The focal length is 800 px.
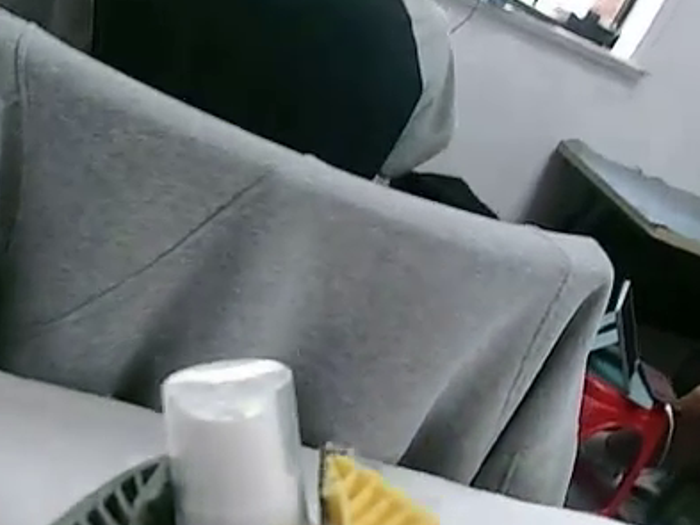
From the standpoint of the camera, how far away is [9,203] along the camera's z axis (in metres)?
0.464

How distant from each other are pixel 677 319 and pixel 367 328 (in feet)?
4.435

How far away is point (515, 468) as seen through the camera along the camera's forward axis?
2.008ft

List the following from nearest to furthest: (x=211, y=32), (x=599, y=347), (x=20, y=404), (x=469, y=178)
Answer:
(x=20, y=404) → (x=211, y=32) → (x=599, y=347) → (x=469, y=178)

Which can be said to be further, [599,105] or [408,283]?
[599,105]

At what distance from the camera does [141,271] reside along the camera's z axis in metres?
0.477

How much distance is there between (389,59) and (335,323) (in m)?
0.356

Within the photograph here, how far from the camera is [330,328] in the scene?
513 mm

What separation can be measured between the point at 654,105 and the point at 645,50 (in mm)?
121

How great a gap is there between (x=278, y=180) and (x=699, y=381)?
4.900ft

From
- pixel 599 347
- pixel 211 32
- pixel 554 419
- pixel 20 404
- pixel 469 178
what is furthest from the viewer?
pixel 469 178

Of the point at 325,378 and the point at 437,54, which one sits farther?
the point at 437,54

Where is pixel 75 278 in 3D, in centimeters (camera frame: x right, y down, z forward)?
(-16.8, 1.0, 47.9)

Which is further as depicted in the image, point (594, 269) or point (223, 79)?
point (223, 79)

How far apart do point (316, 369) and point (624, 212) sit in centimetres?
127.9

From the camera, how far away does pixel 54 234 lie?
468mm

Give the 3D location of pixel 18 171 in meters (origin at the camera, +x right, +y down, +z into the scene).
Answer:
(-0.192, -0.053, 0.455)

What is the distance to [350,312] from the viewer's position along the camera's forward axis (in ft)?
1.666

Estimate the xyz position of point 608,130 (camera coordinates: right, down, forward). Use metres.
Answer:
(0.558, -0.285, 1.837)

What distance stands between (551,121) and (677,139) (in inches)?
11.06

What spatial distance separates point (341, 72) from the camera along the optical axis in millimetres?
766

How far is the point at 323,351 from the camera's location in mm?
522

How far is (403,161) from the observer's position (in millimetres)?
847
